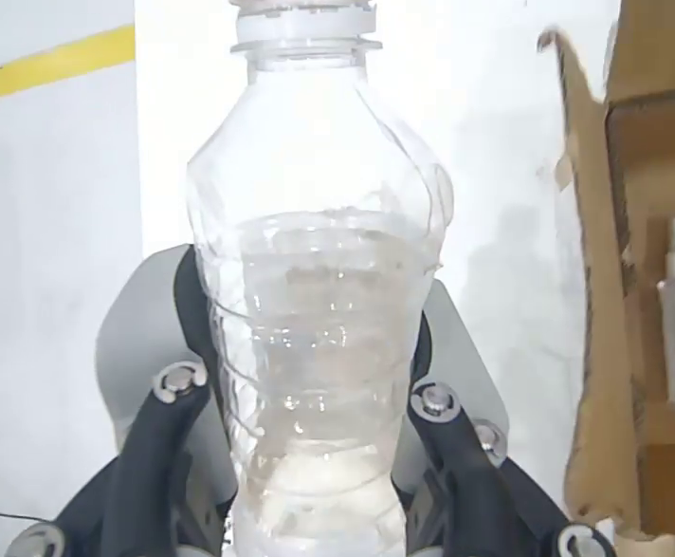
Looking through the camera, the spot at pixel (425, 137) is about 406 mm away.
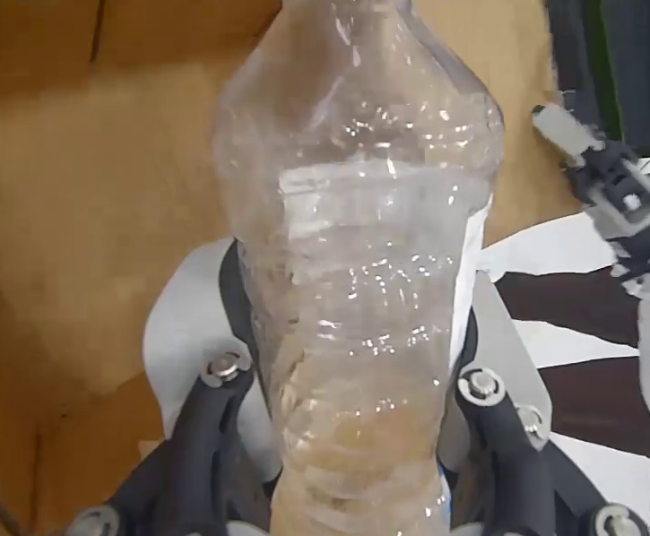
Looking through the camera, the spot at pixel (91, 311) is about 339 mm away.
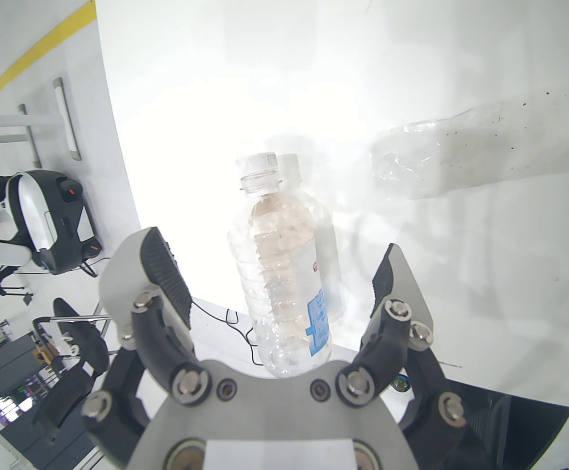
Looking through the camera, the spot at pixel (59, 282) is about 1998 mm away.
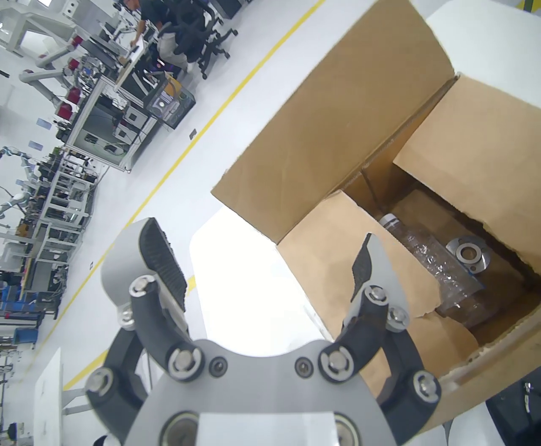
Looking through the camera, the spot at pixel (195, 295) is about 1498 mm away.
